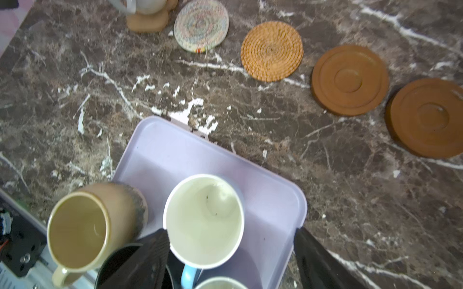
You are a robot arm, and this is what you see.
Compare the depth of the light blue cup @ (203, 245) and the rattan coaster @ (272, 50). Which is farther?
rattan coaster
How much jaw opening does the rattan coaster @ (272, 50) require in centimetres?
10.6
